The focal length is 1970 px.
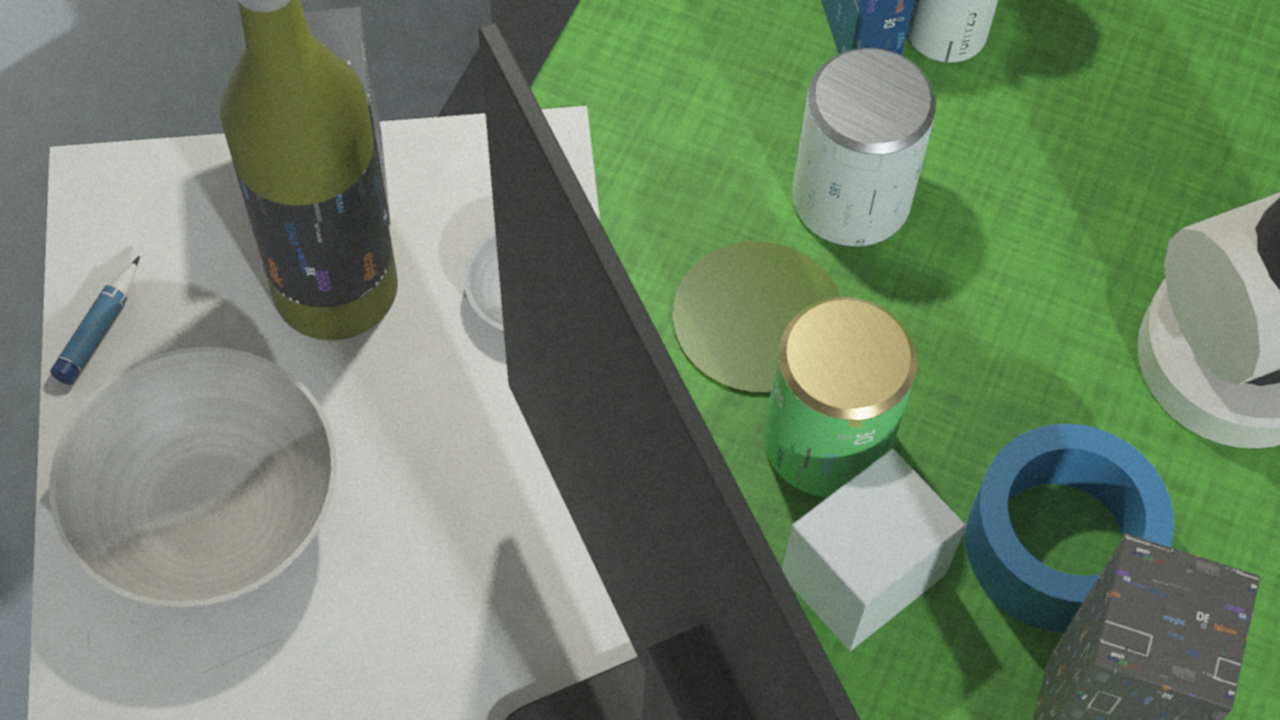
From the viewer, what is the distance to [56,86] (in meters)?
1.42

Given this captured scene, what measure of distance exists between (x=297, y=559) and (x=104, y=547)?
105mm

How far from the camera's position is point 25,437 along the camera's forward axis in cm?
158.3

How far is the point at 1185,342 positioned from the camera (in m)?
1.15

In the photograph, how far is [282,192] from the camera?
40.49 inches

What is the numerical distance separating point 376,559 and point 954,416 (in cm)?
34.6

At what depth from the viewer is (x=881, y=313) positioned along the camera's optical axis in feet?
3.49

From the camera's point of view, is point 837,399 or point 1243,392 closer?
point 837,399

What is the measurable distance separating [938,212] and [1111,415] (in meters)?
0.17

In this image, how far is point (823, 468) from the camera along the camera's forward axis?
1.09m

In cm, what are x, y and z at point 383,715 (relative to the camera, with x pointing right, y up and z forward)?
(-13.9, -19.2, 106.5)

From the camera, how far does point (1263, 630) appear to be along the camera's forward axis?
1.10m

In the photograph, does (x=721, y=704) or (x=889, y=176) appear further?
(x=889, y=176)

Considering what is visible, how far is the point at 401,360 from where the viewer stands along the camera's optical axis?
3.826 feet

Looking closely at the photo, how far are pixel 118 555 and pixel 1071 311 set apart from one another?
1.889 ft

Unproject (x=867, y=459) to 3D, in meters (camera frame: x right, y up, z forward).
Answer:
(0.126, -0.055, 1.091)
